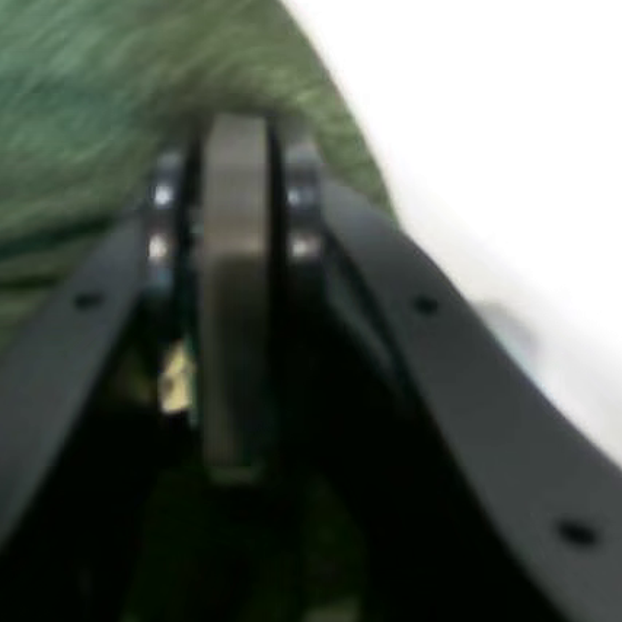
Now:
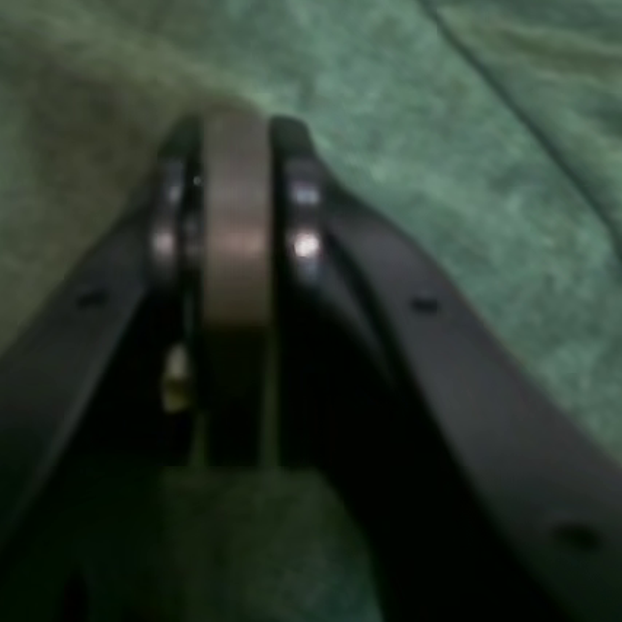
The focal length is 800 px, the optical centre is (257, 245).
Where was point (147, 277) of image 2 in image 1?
on the gripper
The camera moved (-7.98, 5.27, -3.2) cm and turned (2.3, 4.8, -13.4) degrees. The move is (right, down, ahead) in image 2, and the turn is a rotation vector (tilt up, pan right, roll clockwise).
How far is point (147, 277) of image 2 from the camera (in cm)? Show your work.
Same point in image 1: it moves with the camera, so can't triangulate
Depth by eye: about 8.8 cm
